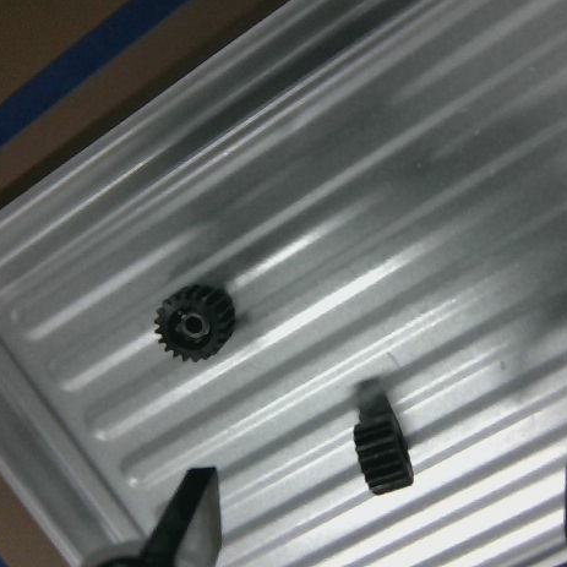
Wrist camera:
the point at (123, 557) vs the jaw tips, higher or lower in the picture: lower
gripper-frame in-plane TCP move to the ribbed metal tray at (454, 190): right by 0.7 in, then up by 3.2 in
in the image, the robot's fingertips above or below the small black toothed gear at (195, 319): below
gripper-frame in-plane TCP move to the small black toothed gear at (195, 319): left by 2.2 in, then up by 1.7 in
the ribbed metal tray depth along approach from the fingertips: 0.4 in
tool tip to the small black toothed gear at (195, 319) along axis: 0.4 in
